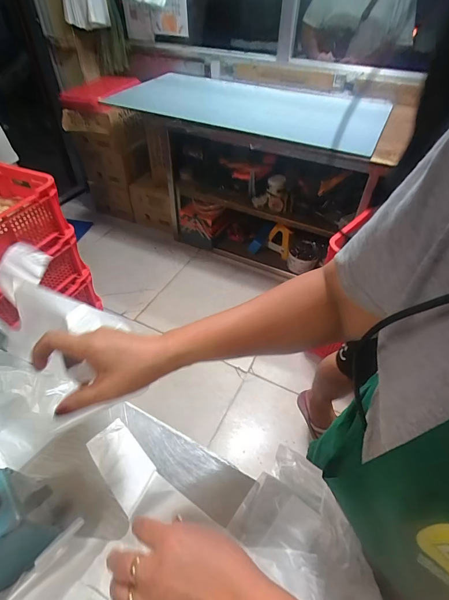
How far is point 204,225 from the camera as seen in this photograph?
5.236 ft

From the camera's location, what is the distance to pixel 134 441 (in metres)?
0.456

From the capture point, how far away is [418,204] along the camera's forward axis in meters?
0.235

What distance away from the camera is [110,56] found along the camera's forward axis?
5.034 feet

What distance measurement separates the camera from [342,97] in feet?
4.476

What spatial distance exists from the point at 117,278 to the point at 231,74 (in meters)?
1.083

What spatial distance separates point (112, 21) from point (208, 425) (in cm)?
178.4

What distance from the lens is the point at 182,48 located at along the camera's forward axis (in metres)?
1.511

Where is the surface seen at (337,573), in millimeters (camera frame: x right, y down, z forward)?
(122, 296, 354)

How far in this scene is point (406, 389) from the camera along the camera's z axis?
0.253 metres

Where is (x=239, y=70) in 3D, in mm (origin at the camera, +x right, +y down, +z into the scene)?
(69, -1037, 1479)

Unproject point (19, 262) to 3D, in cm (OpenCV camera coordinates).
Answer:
(-31.5, -5.7, 50.2)

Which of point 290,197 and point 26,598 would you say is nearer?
point 26,598

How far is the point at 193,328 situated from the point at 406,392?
8.24 inches

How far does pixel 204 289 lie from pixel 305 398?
0.655m

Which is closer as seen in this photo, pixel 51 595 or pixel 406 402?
pixel 406 402

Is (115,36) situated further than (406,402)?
Yes

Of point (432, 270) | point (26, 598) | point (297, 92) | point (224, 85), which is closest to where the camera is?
point (432, 270)

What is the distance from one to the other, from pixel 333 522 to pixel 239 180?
142.5cm

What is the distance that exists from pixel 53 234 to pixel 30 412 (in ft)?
2.226

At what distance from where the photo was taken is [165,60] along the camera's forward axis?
157.4 cm

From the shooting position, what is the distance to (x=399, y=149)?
1.090 m

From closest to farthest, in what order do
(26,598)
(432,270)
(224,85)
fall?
1. (432,270)
2. (26,598)
3. (224,85)
